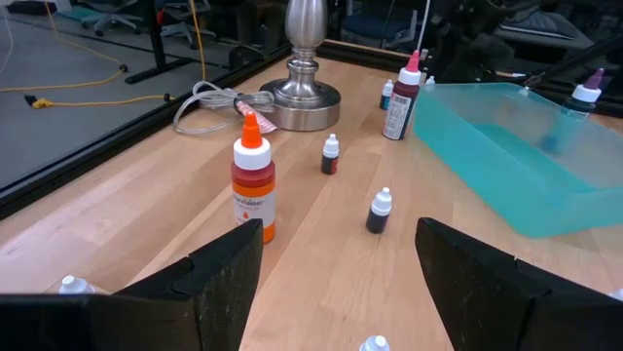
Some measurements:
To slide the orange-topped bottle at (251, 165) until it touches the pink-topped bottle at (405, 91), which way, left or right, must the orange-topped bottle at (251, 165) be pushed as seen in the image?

right

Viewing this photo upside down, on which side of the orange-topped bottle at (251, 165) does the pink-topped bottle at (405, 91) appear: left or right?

left

